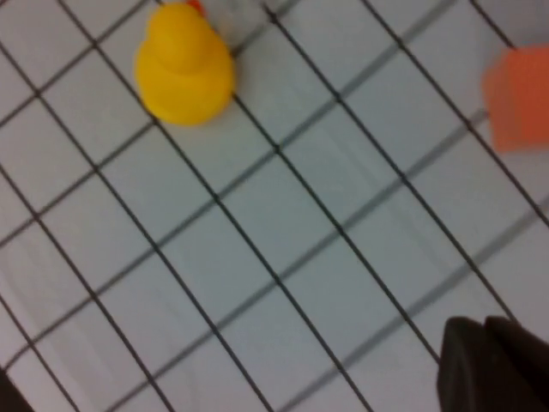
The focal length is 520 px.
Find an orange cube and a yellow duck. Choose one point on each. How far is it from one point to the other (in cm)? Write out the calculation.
Orange cube: pixel (515, 83), depth ≈ 22.9 cm
Yellow duck: pixel (184, 69), depth ≈ 24.0 cm
Gap in the image plane ≈ 14.8 cm
Depth gap = 24.0 - 22.9 = 1.1 cm
Distance = √(gap in the image plane² + depth gap²) = √(14.8² + 1.1²) = 14.8 cm
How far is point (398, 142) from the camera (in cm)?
26.3
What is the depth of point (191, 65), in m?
0.240
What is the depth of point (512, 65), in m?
0.230
